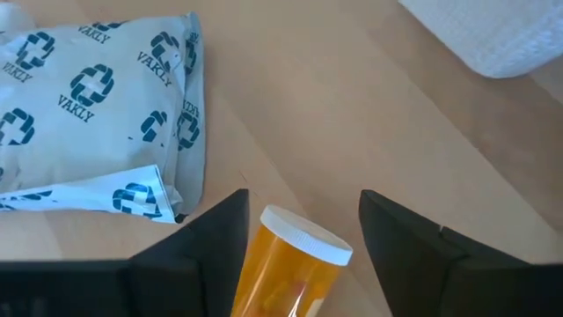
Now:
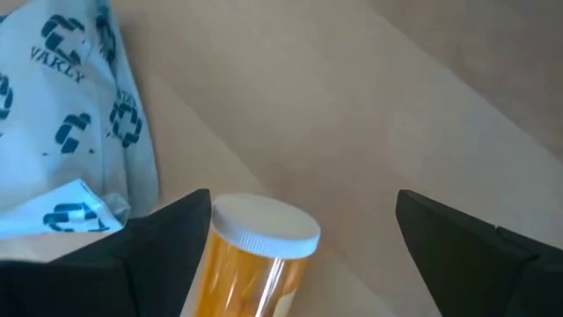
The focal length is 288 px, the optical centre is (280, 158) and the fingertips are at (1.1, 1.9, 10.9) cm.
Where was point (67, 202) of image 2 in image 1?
[138, 183]
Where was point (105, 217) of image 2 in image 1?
[162, 204]
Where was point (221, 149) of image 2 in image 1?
[267, 168]
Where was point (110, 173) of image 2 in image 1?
[167, 169]
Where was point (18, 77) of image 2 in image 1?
[122, 72]
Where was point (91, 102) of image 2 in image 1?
[170, 105]
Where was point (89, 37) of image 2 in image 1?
[180, 53]
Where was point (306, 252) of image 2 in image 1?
[341, 261]
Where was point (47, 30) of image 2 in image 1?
[155, 41]
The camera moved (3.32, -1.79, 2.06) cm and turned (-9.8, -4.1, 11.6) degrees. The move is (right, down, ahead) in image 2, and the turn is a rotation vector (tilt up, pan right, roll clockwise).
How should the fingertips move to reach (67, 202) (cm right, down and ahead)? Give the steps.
Same point in image 1: (138, 183)
Lens distortion: small
Without the rotation = (138, 183) rotated by (9.8, 4.1, -11.6) degrees = (166, 159)
Parallax in x = 166 - 67 = 99 px
Pixels from centre = 166 - 280 = -114 px
Depth = (focal length * move right - pixels from centre * move ahead) / parallax = (288 * 3.32 - (-114) * 2.06) / 99 = (956.16 - (-234.84)) / 99 = 1191 / 99 = 12.0 cm
Right of the camera = (x - centre x) * depth / focal length = (67 - 280) * 12.0 / 288 = -8.9 cm
Down from the camera = (y - centre y) * depth / focal length = (202 - 158) * 12.0 / 288 = 1.8 cm
Offset = (right, down, depth) - fingertips = (-8.9, 1.8, 12.0) - (1.1, 1.9, 10.9) = (-10.0, -0.1, 1.1) cm
Between the fingers? no
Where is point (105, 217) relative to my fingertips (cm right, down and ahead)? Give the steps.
Same point in image 1: (162, 204)
Lens distortion: small
Without the rotation = (162, 204) rotated by (9.8, 4.1, -11.6) degrees = (193, 174)
Parallax in x = 193 - 105 = 88 px
Pixels from centre = 193 - 280 = -87 px
Depth = (focal length * move right - pixels from centre * move ahead) / parallax = (288 * 3.32 - (-87) * 2.06) / 88 = (956.16 - (-179.22)) / 88 = 1135.38 / 88 = 12.9 cm
Right of the camera = (x - centre x) * depth / focal length = (105 - 280) * 12.9 / 288 = -7.8 cm
Down from the camera = (y - centre y) * depth / focal length = (217 - 158) * 12.9 / 288 = 2.6 cm
Offset = (right, down, depth) - fingertips = (-7.8, 2.6, 12.9) - (1.1, 1.9, 10.9) = (-8.9, 0.7, 2.0) cm
Between the fingers? no
